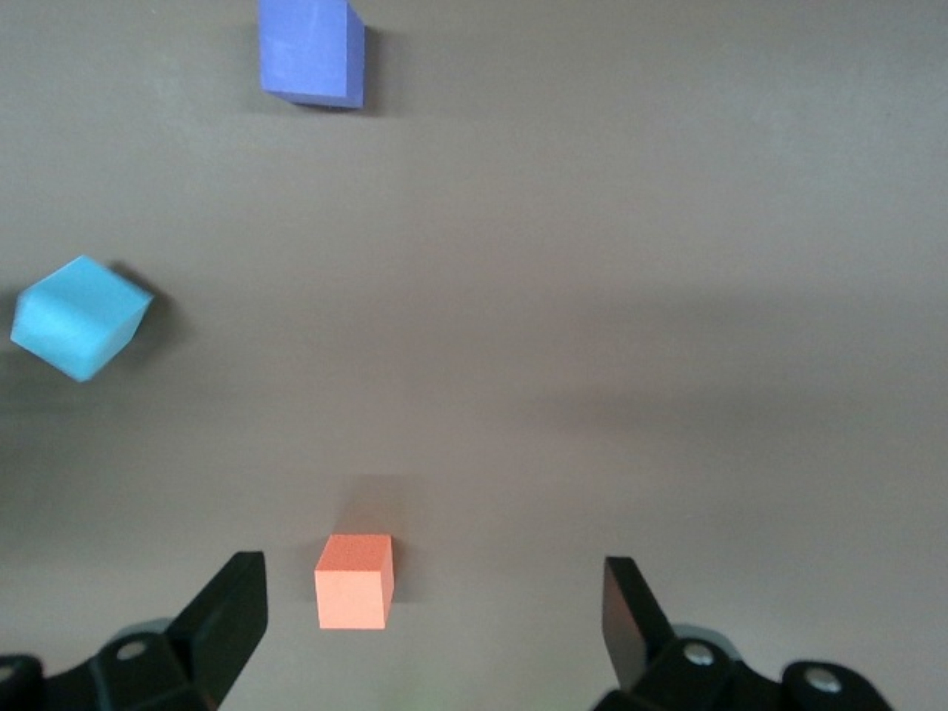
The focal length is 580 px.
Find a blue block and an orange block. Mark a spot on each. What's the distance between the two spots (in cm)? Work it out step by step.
Blue block: at (83, 317), depth ≈ 42.6 cm
Orange block: at (357, 581), depth ≈ 51.3 cm
Difference in the image plane ≈ 29.8 cm
Depth difference = 51.3 - 42.6 = 8.7 cm
Straight-line distance = sqrt(difference in the image plane^2 + depth difference^2) = sqrt(29.8^2 + 8.7^2) = 31.0 cm
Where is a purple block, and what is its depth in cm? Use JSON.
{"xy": [311, 52], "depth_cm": 38.7}
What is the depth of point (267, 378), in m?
0.517
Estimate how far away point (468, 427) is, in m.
0.532
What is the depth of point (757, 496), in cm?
55.3
